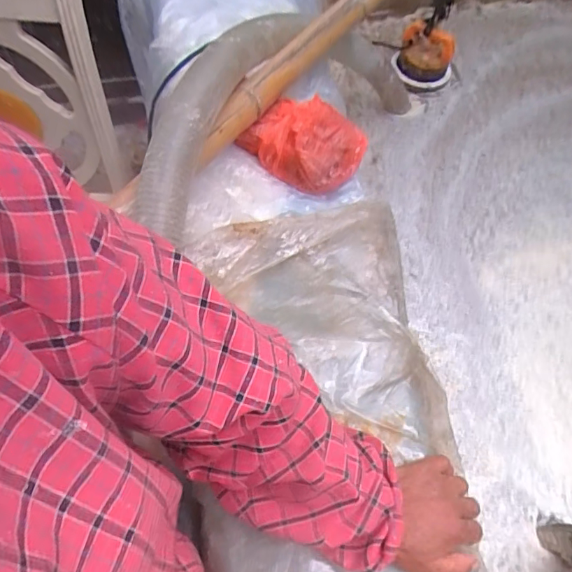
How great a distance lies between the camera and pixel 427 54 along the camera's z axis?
3.186 ft

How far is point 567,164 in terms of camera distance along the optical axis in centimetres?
90.4

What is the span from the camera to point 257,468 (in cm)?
36.2

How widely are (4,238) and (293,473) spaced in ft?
0.886

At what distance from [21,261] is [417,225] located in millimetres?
751

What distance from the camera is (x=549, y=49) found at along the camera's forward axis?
0.991 m

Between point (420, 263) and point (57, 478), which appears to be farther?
point (420, 263)

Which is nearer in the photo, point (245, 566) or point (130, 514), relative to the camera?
point (130, 514)

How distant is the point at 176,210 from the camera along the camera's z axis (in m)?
0.511

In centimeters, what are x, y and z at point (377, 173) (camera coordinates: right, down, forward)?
(17.8, -21.9, 91.4)

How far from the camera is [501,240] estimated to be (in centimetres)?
83.8

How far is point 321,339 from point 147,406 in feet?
0.924

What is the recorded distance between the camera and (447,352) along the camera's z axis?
0.735m

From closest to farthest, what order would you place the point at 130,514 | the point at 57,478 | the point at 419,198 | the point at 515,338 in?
the point at 57,478, the point at 130,514, the point at 515,338, the point at 419,198

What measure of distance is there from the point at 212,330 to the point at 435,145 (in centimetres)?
76.6

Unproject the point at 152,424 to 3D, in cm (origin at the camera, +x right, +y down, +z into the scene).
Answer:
(-8.2, 8.5, 28.8)

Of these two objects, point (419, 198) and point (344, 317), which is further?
point (419, 198)

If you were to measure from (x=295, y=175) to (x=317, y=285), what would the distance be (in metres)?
0.164

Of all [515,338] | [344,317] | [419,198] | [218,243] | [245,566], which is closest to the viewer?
[245,566]

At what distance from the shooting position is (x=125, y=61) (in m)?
1.493

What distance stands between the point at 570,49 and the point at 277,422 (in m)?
1.081

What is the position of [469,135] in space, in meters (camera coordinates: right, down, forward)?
(0.351, -0.288, 0.898)

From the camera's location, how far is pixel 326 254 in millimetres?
563
